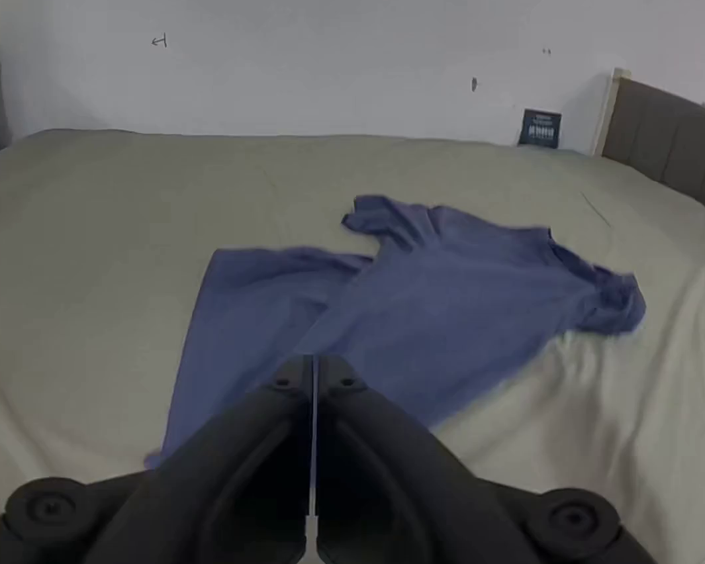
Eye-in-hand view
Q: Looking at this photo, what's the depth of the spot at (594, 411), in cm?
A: about 34.4 centimeters
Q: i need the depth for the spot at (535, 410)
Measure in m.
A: about 0.348 meters
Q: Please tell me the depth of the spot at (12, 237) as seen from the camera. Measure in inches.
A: about 17.1 inches
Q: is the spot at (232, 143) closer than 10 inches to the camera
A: no
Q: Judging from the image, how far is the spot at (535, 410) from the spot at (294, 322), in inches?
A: about 10.5 inches
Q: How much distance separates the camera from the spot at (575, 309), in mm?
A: about 438 millimeters
